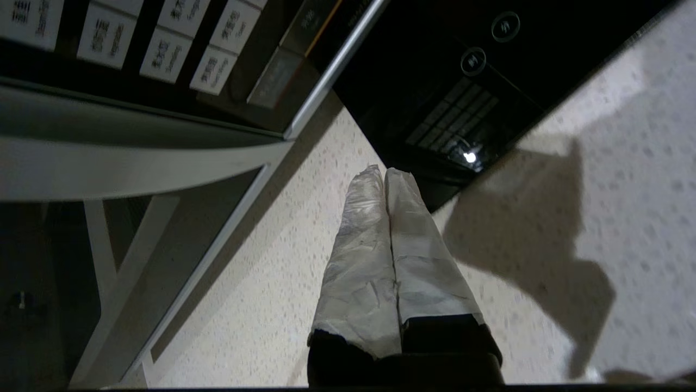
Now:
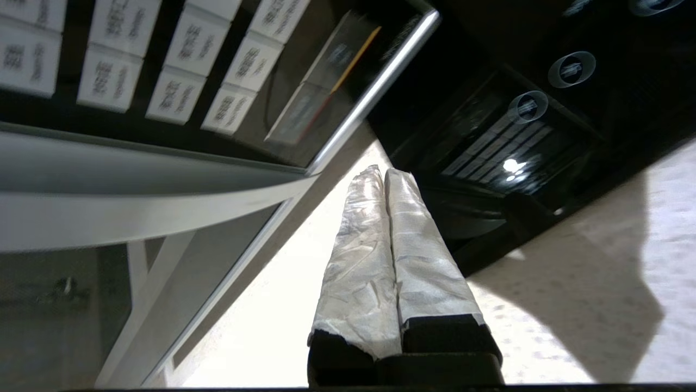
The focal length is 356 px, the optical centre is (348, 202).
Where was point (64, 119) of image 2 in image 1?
[63, 75]
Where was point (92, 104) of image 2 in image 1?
[90, 60]
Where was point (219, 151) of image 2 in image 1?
[204, 113]
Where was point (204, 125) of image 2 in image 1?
[192, 85]
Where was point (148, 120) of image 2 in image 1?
[141, 78]
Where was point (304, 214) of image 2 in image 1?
[280, 186]
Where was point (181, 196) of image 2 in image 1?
[173, 149]
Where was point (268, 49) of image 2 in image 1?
[249, 12]
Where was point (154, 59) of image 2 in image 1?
[147, 18]
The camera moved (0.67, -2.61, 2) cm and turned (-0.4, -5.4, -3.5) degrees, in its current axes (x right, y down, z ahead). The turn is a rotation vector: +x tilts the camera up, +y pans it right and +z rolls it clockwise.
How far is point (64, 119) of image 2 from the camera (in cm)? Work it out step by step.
In image 1: (63, 75)
Lens distortion: small
Without the rotation = (63, 75) rotated by (0.4, 5.4, 3.5) degrees = (121, 65)
Disparity in x = 121 - 64 = 57 px
Pixels from centre = 121 - 348 = -227 px
Depth = (focal length * move right - pixels from centre * move ahead) / disparity = (356 * 0.67 - (-227) * 2) / 57 = (238.52 - (-454)) / 57 = 692.52 / 57 = 12.1 cm
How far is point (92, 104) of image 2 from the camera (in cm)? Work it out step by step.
In image 1: (90, 60)
Lens distortion: small
Without the rotation = (90, 60) rotated by (0.4, 5.4, 3.5) degrees = (146, 52)
Disparity in x = 146 - 92 = 54 px
Pixels from centre = 146 - 348 = -202 px
Depth = (focal length * move right - pixels from centre * move ahead) / disparity = (356 * 0.67 - (-202) * 2) / 54 = (238.52 - (-404)) / 54 = 642.52 / 54 = 11.9 cm
